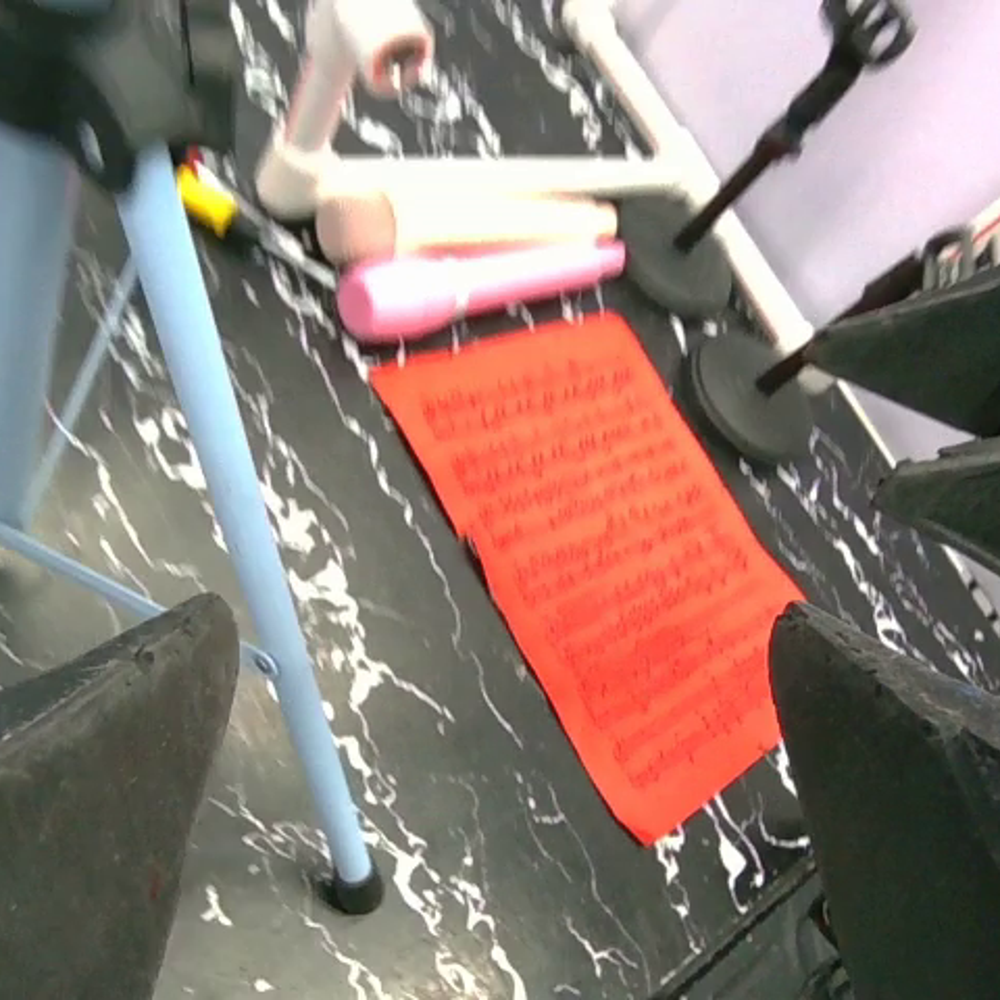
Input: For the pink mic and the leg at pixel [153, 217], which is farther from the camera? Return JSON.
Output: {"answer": "pink mic"}
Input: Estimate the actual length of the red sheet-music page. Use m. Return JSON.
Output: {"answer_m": 0.30}
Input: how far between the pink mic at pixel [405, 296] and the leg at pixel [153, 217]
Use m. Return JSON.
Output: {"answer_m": 0.32}
